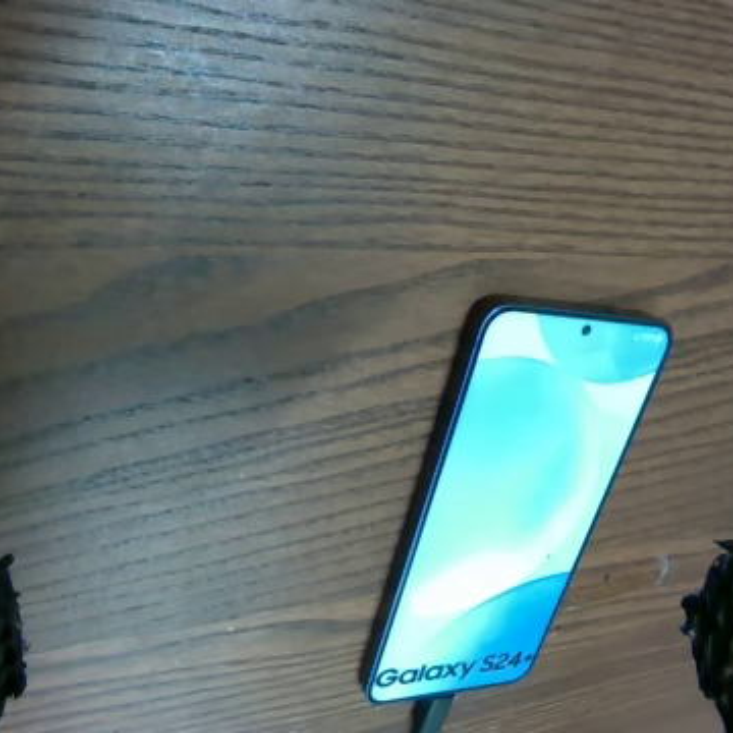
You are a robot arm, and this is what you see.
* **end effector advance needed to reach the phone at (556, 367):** 4.4 inches
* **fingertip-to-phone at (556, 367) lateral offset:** 2.7 inches to the right
